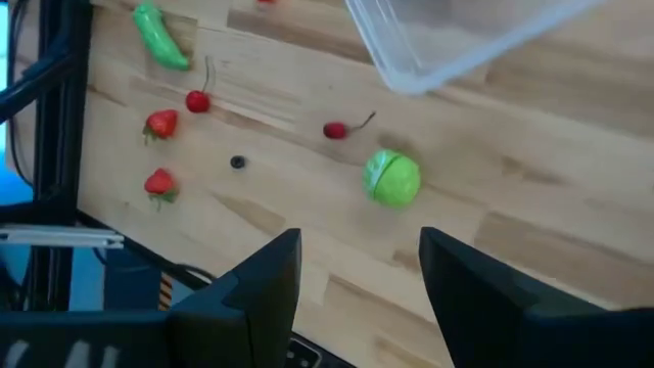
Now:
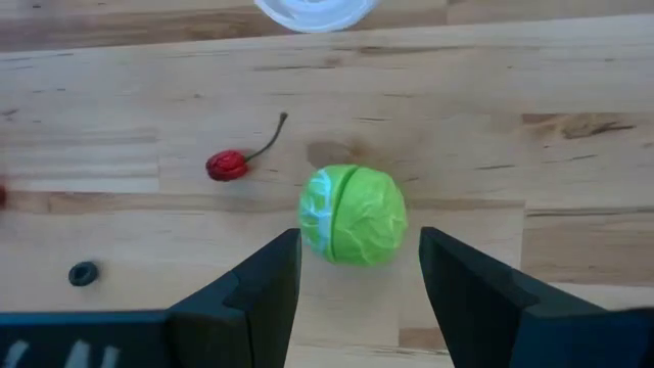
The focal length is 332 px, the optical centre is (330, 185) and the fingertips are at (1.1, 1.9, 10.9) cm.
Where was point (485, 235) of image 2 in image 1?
[459, 215]
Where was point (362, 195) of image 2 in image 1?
[399, 170]
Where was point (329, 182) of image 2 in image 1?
[385, 157]
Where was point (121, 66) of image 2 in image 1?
[294, 56]
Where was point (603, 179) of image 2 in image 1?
[536, 207]
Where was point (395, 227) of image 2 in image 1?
[408, 191]
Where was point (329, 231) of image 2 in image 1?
[376, 182]
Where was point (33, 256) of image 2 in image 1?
[212, 143]
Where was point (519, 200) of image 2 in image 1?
[485, 202]
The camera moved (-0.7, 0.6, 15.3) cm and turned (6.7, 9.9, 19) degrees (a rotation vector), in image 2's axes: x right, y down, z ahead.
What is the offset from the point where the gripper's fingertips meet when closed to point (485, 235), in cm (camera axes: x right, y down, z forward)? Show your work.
Match in image 1: (459, 215)
Lens distortion: small
With the camera's turn undone = (459, 215) rotated by (-6.7, -9.9, -19) degrees = (407, 219)
Shift in x = 407 - 485 = -78 px
Pixels from centre = 407 - 330 = 77 px
Depth = (focal length · move right - pixels from centre · move ahead) / shift = (332 · (-0.7) - 77 · 15.3) / (-78) = (-232.4 - 1178.1) / (-78) = -1410.5 / (-78) = 18.1 cm
Right of the camera = (x - centre x) · depth / focal length = (485 - 330) · 18.1 / 332 = 8.5 cm
Down from the camera = (y - centre y) · depth / focal length = (235 - 185) · 18.1 / 332 = 2.7 cm
From the fingertips = (right, down, depth) - fingertips = (8.5, 2.7, 18.1) - (1.1, 1.9, 10.9) = (7.4, 0.8, 7.2) cm
Between the fingers? no
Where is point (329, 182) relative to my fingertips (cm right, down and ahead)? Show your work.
Match in image 1: (385, 157)
Lens distortion: small
With the camera's turn undone = (385, 157) rotated by (-6.7, -9.9, -19) degrees = (322, 189)
Shift in x = 322 - 329 = -7 px, too small to triangulate
Depth ≈ 15.1 cm
Right of the camera = (x - centre x) · depth / focal length = (329 - 330) · 15.1 / 332 = 0.0 cm
Down from the camera = (y - centre y) · depth / focal length = (182 - 185) · 15.1 / 332 = -0.1 cm
From the fingertips = (right, down, depth) - fingertips = (0.0, -0.1, 15.1) - (1.1, 1.9, 10.9) = (-1.1, -2.0, 4.2) cm
Between the fingers? no
